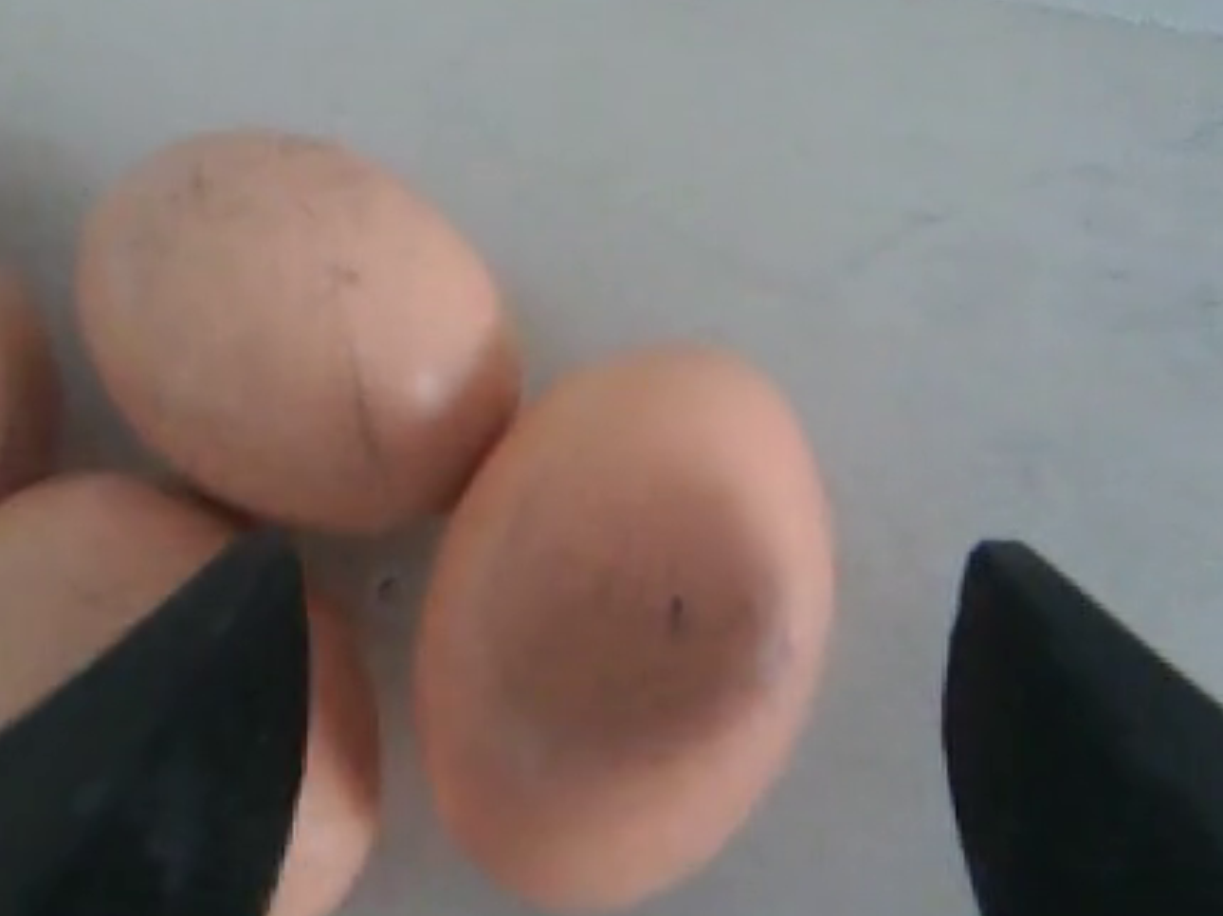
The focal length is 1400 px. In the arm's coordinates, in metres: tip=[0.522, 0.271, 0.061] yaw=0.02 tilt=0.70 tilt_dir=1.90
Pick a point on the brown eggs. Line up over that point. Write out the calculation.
Brown eggs: pixel (627, 621)
Spot straight below the gripper: (664, 641)
Offset right in the picture ≈ -0.004 m
Offset up in the picture ≈ 0.002 m
Picture right, in the arm's axes = (cos(yaw), sin(yaw)) = (cos(0.02), sin(0.02)) = (1.000, 0.020)
Picture up, in the arm's axes = (-sin(yaw), cos(yaw)) = (-0.020, 1.000)
Move = offset right × picture right + offset up × picture up = -0.004 × (1.000, 0.020) + 0.002 × (-0.020, 1.000) = (-0.004, 0.002) m
Goal = tip + move = (0.522, 0.271) + (-0.004, 0.002) = (0.518, 0.273) m
Length of the move = √((-0.004)² + 0.002²) = 0.004 m
Already lined up (within 0.02 m)? 0.004 < 0.02, so yes
